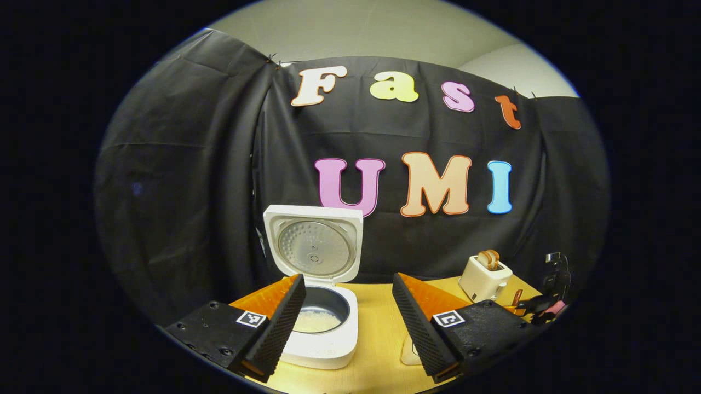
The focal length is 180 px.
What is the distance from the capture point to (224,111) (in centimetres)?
46.7

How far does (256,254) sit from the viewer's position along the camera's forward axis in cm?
71.7

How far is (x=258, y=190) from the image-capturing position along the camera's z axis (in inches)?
27.68

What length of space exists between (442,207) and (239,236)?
0.887 metres

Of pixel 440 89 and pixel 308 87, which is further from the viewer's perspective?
pixel 308 87

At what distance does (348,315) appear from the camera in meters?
0.310

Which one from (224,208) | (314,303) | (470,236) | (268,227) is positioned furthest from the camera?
(470,236)

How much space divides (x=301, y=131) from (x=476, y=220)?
95.4 centimetres

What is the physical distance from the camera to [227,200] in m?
0.580

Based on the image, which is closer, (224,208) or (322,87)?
(224,208)

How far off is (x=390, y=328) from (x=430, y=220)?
1.705 ft

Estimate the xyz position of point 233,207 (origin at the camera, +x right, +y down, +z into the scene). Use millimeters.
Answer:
(-481, 36, 603)

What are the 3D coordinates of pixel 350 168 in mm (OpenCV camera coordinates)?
(1, -151, 735)

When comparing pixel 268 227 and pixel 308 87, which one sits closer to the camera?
pixel 268 227

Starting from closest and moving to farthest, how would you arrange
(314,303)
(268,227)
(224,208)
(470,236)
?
(268,227)
(314,303)
(224,208)
(470,236)

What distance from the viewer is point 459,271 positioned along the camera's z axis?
703 mm

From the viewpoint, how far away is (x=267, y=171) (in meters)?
0.696

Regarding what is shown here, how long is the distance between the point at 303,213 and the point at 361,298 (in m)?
0.489

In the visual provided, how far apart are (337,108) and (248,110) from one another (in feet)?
1.363

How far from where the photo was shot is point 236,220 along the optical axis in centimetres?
61.5

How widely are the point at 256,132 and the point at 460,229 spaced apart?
106.7 centimetres

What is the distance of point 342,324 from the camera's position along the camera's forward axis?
0.280 metres

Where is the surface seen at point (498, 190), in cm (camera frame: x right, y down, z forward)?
(68.9, -4.9, 59.7)
